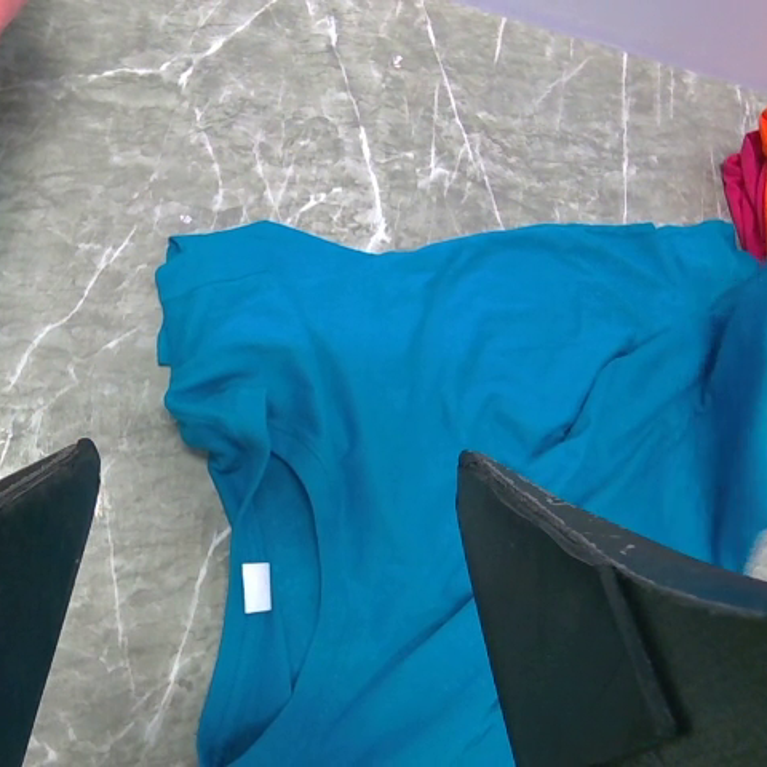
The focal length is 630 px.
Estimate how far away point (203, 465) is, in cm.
37.1
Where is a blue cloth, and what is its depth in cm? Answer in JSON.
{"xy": [598, 358], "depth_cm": 48.5}
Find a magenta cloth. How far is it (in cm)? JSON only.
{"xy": [743, 171], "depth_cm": 60.9}
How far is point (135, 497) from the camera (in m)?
0.35
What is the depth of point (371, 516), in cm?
37.8
